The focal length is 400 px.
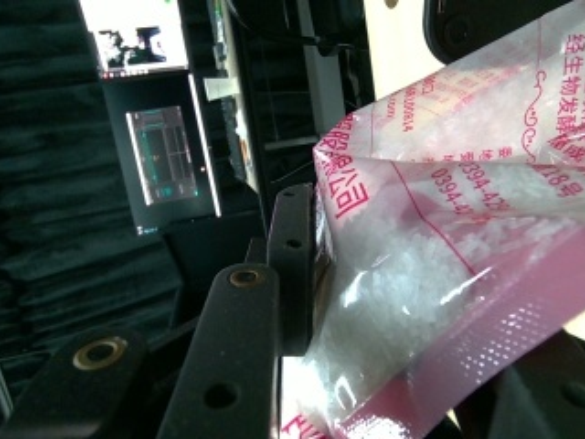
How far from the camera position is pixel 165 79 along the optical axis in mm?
1580

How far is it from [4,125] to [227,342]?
2260 mm

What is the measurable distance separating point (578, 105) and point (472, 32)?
5.0 cm

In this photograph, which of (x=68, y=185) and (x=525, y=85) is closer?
(x=525, y=85)

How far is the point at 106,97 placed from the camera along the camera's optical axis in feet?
5.165

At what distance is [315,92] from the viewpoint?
1616 mm

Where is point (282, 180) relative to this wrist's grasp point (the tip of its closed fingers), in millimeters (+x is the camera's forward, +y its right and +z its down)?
(1668, -58, -177)

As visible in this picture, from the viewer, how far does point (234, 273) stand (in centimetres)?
8.1

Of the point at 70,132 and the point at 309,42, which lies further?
the point at 70,132

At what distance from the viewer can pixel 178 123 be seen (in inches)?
63.54

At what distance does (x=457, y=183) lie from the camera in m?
0.081

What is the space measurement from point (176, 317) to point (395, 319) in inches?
70.22

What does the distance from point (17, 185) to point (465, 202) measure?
226.2 cm

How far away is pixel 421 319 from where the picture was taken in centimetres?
6.9

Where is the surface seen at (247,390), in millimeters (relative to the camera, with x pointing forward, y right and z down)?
(53, -6, 23)

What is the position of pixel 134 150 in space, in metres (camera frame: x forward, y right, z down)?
(1.623, -0.625, -0.273)

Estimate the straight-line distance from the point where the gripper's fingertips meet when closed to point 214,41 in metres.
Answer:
1.495

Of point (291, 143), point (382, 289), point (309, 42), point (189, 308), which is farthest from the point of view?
point (189, 308)

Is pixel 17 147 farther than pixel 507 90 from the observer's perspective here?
Yes

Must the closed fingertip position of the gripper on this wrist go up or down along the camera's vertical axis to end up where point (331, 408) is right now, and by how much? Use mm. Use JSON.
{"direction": "down", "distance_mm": 36}

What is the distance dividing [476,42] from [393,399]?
0.124 metres

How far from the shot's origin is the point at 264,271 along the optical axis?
0.269 feet

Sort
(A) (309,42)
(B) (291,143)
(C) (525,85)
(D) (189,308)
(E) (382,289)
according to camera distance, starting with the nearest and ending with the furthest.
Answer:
(E) (382,289) < (C) (525,85) < (A) (309,42) < (B) (291,143) < (D) (189,308)

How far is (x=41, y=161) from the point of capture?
191.3 cm

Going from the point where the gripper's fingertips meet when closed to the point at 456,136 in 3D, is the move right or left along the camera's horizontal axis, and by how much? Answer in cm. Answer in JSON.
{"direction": "right", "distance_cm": 3.0}

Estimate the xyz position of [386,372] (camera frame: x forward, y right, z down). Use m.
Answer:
(0.072, 0.018, 0.028)

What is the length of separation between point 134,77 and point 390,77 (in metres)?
1.350
